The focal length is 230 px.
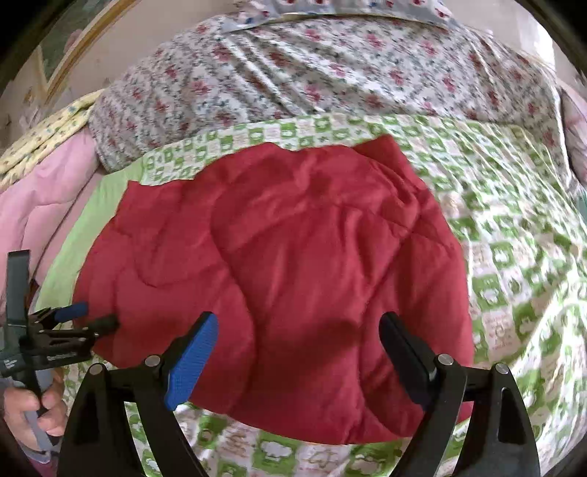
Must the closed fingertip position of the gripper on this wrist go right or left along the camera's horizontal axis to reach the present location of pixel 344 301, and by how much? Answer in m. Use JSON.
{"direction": "right", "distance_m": 0.028}

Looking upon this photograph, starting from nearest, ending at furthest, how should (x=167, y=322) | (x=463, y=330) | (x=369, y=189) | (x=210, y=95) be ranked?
(x=463, y=330) < (x=167, y=322) < (x=369, y=189) < (x=210, y=95)

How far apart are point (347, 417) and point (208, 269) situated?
141 millimetres

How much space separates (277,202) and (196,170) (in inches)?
17.19

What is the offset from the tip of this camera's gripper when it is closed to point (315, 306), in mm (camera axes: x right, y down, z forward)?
(9, -3, 3)

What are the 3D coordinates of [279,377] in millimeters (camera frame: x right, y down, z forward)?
(-10, 72, 114)

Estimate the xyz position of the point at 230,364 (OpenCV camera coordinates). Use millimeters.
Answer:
(-42, 70, 123)

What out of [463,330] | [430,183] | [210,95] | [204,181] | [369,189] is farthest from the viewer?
[210,95]

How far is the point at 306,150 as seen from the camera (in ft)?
0.740

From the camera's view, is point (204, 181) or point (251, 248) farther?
point (204, 181)

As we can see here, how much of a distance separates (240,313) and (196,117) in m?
0.558

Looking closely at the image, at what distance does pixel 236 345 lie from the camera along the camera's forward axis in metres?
0.128

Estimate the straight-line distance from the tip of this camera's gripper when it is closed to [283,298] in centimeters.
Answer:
1.5

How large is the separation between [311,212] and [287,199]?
0.087ft

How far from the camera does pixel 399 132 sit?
39.9 centimetres

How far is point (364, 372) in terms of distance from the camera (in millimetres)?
111

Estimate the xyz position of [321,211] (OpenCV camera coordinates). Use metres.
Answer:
(0.018, -0.031, 0.174)

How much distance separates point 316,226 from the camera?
16.5cm

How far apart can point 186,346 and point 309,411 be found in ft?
0.253

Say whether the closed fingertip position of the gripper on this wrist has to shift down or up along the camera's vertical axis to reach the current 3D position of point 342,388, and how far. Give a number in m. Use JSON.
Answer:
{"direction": "down", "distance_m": 0.040}

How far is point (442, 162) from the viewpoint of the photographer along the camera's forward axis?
329mm

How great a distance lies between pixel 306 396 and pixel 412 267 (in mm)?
105

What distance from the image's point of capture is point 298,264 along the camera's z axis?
0.487 feet

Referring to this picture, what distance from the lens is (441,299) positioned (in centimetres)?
11.6

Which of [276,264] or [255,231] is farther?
[255,231]

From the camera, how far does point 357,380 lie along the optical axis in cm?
11.0

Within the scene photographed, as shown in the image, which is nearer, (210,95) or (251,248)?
(251,248)
